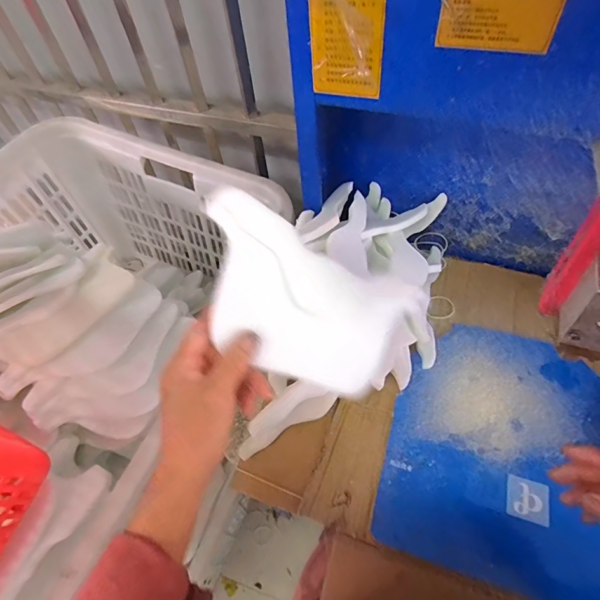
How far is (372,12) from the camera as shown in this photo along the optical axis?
0.39 metres

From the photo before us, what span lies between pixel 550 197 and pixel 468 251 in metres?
0.15

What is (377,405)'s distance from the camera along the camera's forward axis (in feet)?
1.81

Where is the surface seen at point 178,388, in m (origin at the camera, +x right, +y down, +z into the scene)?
(-0.098, 0.071, 0.317)

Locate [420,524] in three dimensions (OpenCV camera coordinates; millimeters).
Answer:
(143, 266, 464)

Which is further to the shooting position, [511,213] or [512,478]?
[511,213]

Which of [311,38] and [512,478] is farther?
[512,478]

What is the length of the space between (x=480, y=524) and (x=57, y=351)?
0.56m

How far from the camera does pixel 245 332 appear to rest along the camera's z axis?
34.0cm

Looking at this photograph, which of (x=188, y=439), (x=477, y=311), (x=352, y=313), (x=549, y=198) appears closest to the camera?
(x=188, y=439)

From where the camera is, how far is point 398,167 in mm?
637

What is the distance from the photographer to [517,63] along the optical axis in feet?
1.24

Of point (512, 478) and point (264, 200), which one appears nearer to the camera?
point (512, 478)

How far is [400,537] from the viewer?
45.8cm

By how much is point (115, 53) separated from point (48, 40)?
125 mm

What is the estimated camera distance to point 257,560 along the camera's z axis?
39.59 inches

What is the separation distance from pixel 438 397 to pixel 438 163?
34.6 cm

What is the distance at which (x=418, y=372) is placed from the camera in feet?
1.86

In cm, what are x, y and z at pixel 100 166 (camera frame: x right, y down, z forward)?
(-42.4, -28.4, 83.2)

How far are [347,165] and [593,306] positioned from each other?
46.2 centimetres

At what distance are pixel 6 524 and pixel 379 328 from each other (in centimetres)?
42.7

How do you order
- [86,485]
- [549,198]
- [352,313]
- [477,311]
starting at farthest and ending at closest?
[477,311] → [549,198] → [86,485] → [352,313]

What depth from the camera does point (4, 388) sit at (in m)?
0.47
